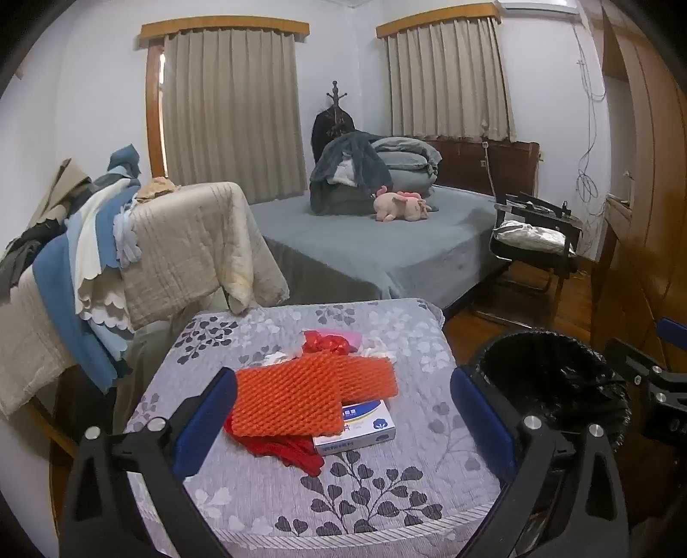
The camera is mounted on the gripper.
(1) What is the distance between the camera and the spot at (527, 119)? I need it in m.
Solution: I'd estimate 1.54 meters.
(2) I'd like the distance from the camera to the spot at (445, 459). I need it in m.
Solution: It's about 0.27 meters away.
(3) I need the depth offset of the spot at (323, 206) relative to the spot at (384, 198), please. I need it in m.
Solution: 0.28 meters farther.
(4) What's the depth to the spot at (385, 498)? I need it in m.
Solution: It's roughly 0.24 meters from the lens.
